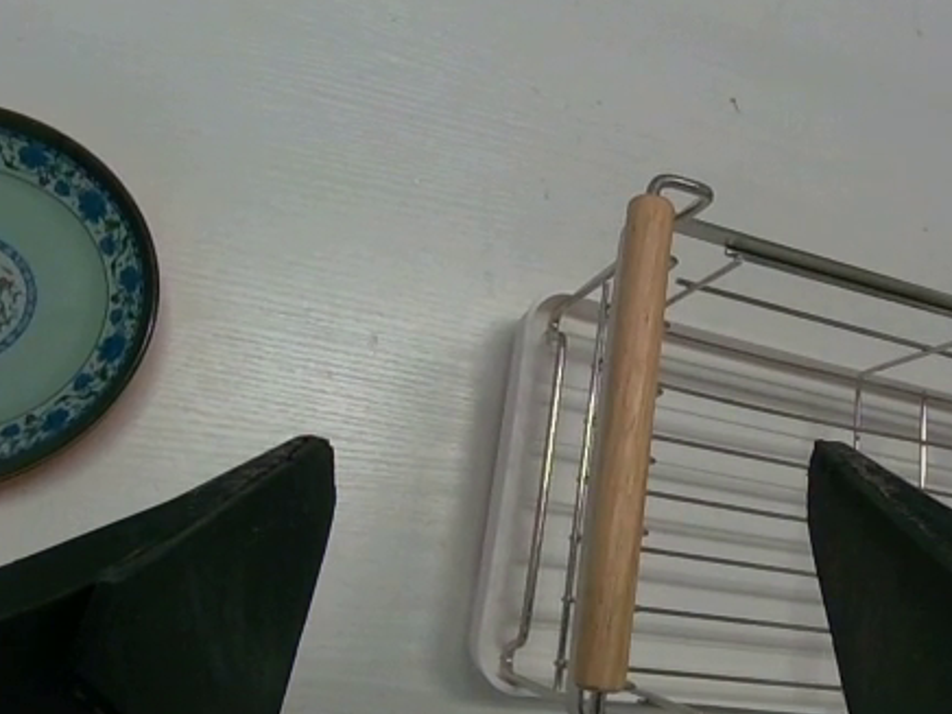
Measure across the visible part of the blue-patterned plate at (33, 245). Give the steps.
Real span: about 13.3 cm
Opposite edges: (36, 123), (36, 461)
Span in the image = 461 - 123 = 338 px
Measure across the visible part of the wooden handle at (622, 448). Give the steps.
Real span: about 14.1 cm
Opposite edges: (597, 688), (649, 195)
Span in the image = sqrt((649 - 597)^2 + (688 - 195)^2) = 496 px
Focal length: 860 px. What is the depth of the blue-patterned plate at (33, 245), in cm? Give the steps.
Distance = focal length * real span / span in the image = 860 * 13.3 / 338 = 33.8 cm
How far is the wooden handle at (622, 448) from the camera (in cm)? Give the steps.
Distance = focal length * real span / span in the image = 860 * 14.1 / 496 = 24.4 cm
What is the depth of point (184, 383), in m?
0.363
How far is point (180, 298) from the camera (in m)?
0.369
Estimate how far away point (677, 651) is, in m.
0.416
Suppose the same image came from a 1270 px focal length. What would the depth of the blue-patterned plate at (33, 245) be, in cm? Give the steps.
Distance = focal length * real span / span in the image = 1270 * 13.3 / 338 = 50.0 cm
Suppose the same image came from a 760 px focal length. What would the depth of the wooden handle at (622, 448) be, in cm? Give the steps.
Distance = focal length * real span / span in the image = 760 * 14.1 / 496 = 21.6 cm
